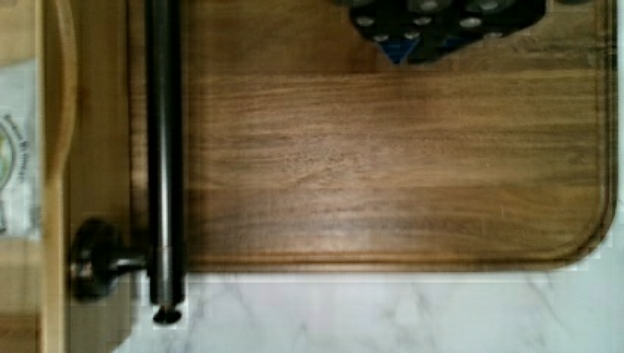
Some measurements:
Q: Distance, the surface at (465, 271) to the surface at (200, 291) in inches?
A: I get 8.2 inches.
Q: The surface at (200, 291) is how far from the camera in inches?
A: The surface at (200, 291) sits about 14.4 inches away.
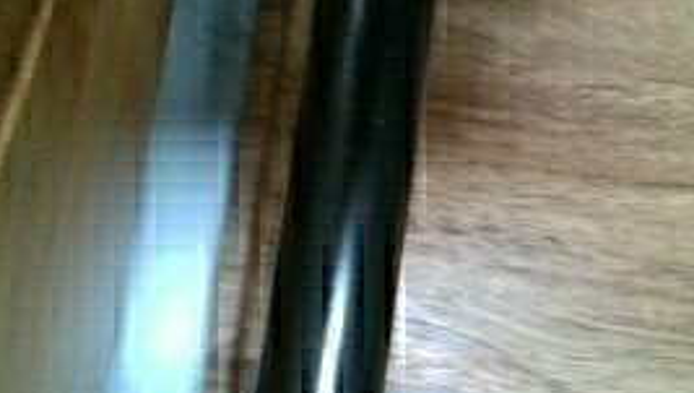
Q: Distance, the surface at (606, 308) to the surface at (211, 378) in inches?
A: I get 3.9 inches.
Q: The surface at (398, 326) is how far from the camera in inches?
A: The surface at (398, 326) sits about 7.9 inches away.
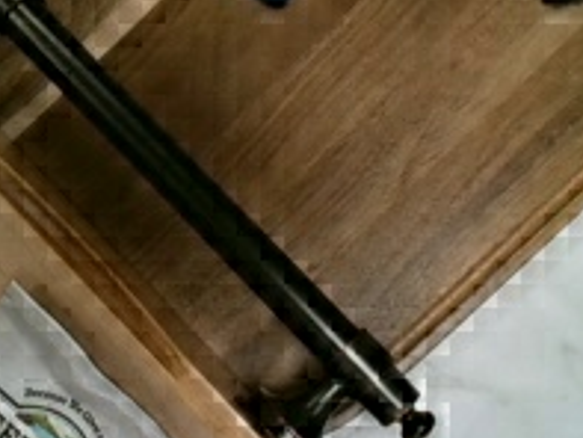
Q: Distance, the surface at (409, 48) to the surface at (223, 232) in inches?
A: I get 5.9 inches.
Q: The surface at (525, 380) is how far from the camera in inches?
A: The surface at (525, 380) sits about 18.3 inches away.
